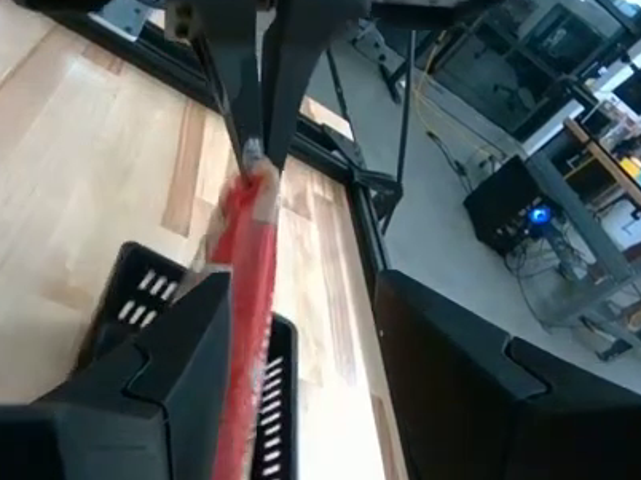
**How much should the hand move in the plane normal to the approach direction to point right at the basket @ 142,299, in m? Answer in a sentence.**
To center the basket @ 142,299 on the tool axis, the gripper moves 0.081 metres to the left and 0.092 metres down.

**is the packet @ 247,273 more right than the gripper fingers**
no

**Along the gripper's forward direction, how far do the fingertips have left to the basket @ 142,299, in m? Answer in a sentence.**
To be level with the basket @ 142,299, the gripper must still advance 0.161 metres.

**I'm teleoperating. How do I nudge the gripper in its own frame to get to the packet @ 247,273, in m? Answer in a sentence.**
In gripper coordinates, the offset from the fingertips to the packet @ 247,273 is 0.017 metres to the left, 0.021 metres down and 0.054 metres forward.

